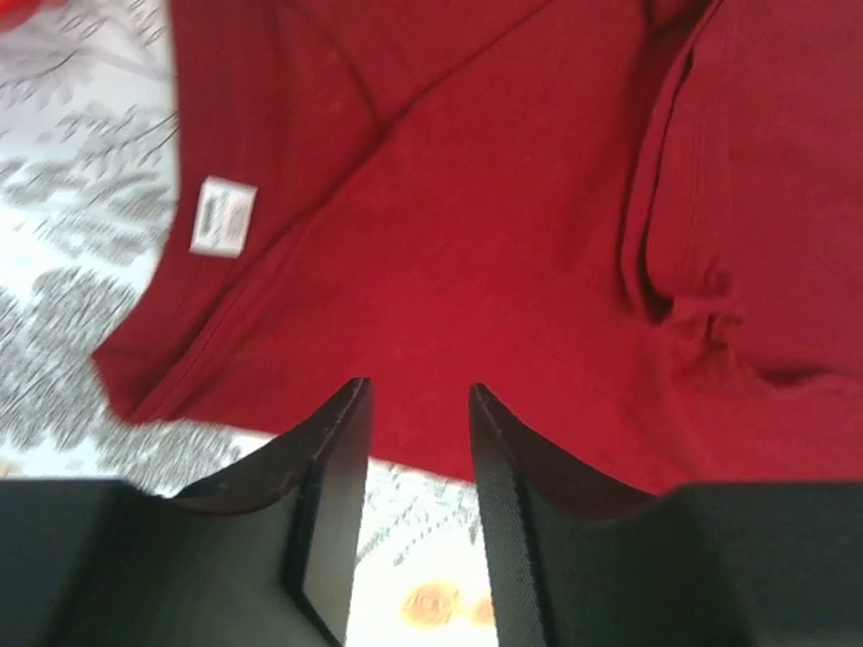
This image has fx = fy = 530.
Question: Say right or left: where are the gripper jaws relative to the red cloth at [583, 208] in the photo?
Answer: left

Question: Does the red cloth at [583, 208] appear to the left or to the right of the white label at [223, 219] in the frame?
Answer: right

